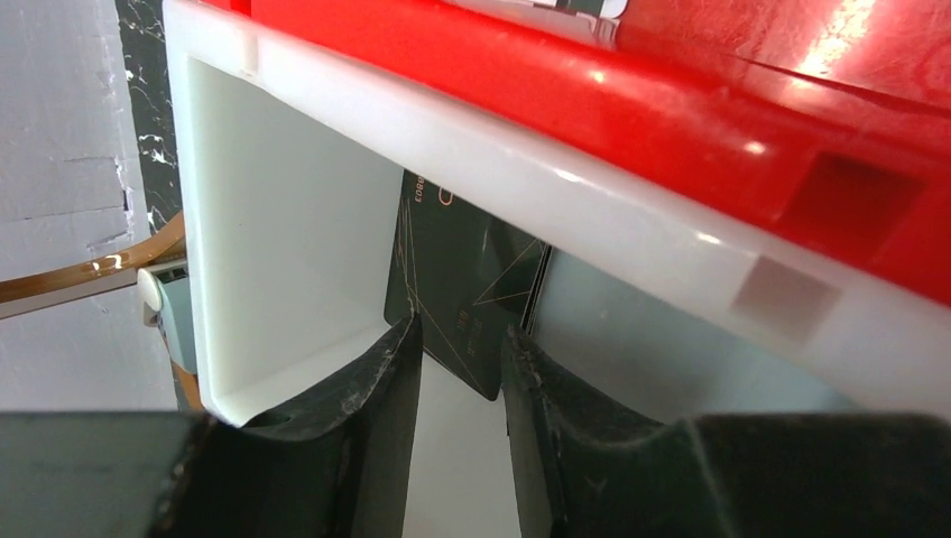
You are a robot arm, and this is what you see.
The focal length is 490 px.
- the dark card at (467, 263) forward separation from the jaw tips along the tool axis (metres): 0.022
